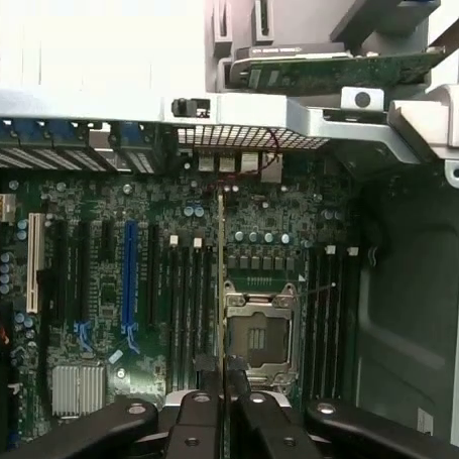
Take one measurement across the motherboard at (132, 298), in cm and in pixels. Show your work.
Physical size ≈ 29.9 cm
Edges: (13, 306), (346, 286)
Size in pixels = √((346 - 13)² + (306 - 286)²) = 334 px
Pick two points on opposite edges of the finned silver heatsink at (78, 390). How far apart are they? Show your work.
Physical size ≈ 4.7 cm
Edges: (51, 390), (105, 390)
Size in pixels = 105 - 51 = 54 px
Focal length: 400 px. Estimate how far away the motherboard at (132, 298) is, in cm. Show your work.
Depth = focal length · physical size / size in pixels = 400 · 29.9 / 334 = 35.8 cm
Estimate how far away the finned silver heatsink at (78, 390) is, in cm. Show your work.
Depth = focal length · physical size / size in pixels = 400 · 4.7 / 54 = 34.8 cm
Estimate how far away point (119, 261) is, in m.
0.355
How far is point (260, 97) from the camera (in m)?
0.204
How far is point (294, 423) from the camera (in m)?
0.097
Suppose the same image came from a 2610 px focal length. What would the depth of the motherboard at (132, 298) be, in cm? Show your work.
Depth = focal length · physical size / size in pixels = 2610 · 29.9 / 334 = 233.6 cm
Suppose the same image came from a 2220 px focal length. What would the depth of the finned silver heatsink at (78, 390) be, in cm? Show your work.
Depth = focal length · physical size / size in pixels = 2220 · 4.7 / 54 = 193.2 cm
